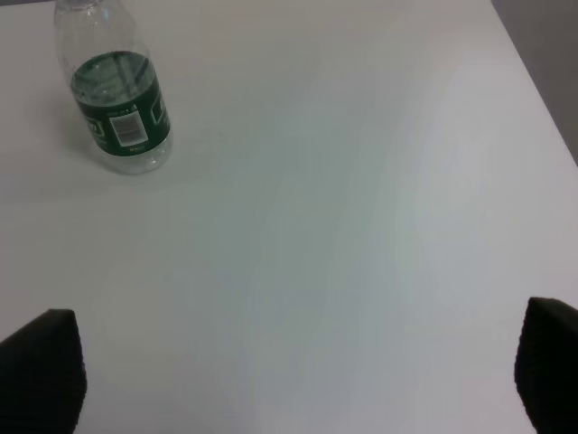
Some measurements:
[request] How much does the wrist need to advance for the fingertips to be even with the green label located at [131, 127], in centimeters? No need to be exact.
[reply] Roughly 29 centimeters.
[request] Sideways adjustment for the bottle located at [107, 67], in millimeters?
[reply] Left 121 millimeters.
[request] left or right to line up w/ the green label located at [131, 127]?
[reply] Left.
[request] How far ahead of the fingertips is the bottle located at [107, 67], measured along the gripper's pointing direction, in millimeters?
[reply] Roughly 272 millimeters.
